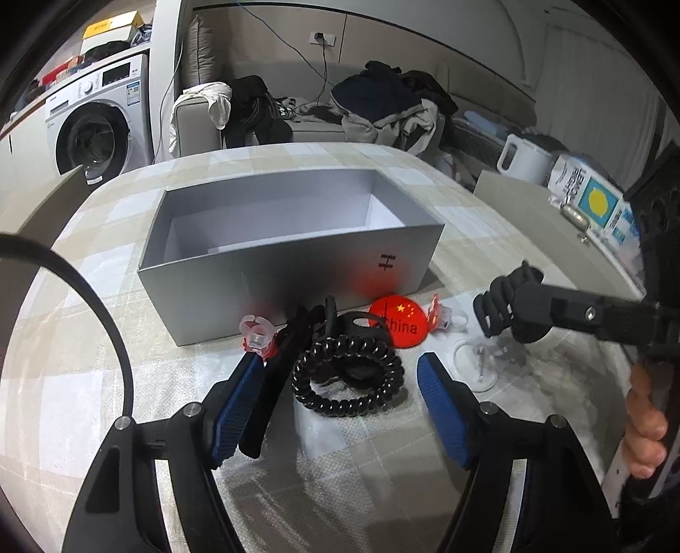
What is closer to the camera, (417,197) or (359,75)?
(417,197)

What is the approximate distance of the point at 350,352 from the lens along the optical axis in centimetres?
11.3

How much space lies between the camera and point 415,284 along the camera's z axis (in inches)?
7.60

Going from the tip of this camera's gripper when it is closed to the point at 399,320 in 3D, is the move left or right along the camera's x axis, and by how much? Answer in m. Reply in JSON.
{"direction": "right", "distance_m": 0.040}

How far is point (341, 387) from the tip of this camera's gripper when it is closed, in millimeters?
22

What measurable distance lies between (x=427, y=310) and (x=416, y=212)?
0.074 meters

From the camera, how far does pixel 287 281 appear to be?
0.460 feet

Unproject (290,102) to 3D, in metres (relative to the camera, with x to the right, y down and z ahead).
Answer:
(-0.254, -0.968, 1.077)

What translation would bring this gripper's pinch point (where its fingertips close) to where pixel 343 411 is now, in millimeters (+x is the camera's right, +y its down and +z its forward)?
(2, 28, -6)

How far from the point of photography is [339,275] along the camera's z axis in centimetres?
15.3

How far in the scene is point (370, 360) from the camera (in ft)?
0.380

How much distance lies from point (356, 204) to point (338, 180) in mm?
32

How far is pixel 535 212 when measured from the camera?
308 millimetres

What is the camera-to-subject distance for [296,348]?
136mm

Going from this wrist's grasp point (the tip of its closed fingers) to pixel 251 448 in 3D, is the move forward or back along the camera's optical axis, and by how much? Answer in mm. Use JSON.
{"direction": "back", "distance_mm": 39}

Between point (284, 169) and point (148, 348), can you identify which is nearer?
point (148, 348)

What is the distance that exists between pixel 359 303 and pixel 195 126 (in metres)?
1.021

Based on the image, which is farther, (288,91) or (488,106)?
(488,106)

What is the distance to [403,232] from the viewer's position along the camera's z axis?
0.487 feet

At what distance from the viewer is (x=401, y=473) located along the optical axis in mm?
107

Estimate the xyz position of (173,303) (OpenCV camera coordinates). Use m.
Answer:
(-0.088, 0.007, 0.118)

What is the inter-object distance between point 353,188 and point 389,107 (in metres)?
1.147

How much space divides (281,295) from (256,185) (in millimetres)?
99

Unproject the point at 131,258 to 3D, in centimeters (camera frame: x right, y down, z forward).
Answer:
(-19.7, -3.0, 18.9)

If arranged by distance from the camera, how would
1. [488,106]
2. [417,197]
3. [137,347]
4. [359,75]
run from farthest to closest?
1. [488,106]
2. [359,75]
3. [417,197]
4. [137,347]

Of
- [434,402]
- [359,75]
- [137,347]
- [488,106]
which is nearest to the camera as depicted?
[434,402]

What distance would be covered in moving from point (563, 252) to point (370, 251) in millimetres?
330
